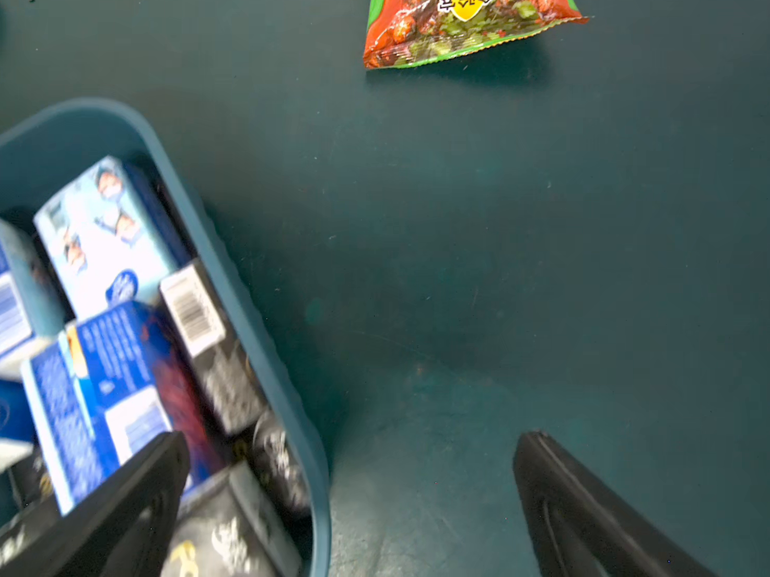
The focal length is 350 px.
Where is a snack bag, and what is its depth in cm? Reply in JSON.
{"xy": [452, 1], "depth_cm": 20.7}
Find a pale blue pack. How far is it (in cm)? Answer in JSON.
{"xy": [111, 240], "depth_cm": 17.6}
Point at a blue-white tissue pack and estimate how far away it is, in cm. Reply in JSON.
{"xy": [3, 282], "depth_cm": 17.4}
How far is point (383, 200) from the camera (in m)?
0.218
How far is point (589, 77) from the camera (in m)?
0.225
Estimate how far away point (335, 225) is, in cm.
21.7
